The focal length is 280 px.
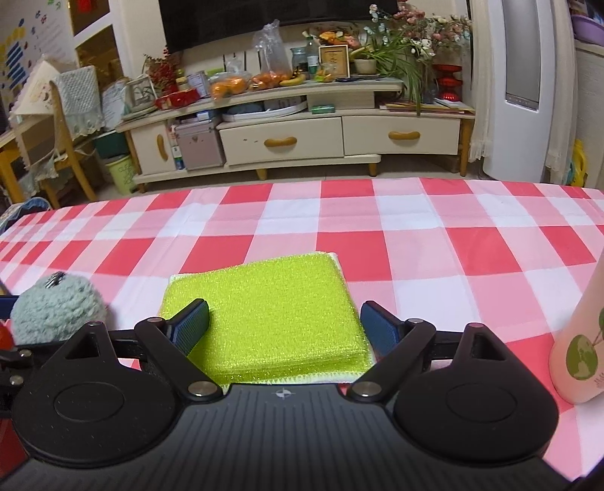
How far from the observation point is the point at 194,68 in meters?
1.18

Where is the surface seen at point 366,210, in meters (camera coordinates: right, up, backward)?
(0.072, 0.025, -0.246)

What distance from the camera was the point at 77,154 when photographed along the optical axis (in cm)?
116.3

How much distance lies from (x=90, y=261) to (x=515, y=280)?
1.266 feet

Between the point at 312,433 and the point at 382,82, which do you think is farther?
the point at 382,82

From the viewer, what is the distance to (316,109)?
1020mm

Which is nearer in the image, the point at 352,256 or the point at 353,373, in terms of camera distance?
the point at 353,373

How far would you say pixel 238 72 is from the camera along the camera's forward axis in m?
1.07

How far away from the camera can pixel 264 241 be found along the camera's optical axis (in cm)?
23.2

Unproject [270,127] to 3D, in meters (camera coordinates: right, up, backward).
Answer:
(-0.064, 0.444, -1.061)

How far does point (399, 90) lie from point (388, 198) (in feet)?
3.10

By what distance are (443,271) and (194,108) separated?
1.15 meters

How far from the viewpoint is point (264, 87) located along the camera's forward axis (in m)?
0.99

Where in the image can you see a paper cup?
(581, 340)

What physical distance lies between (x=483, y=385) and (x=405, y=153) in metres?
1.31

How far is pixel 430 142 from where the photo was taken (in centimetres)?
101.6

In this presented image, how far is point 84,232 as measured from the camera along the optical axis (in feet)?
0.99

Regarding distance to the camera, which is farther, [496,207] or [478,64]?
[478,64]
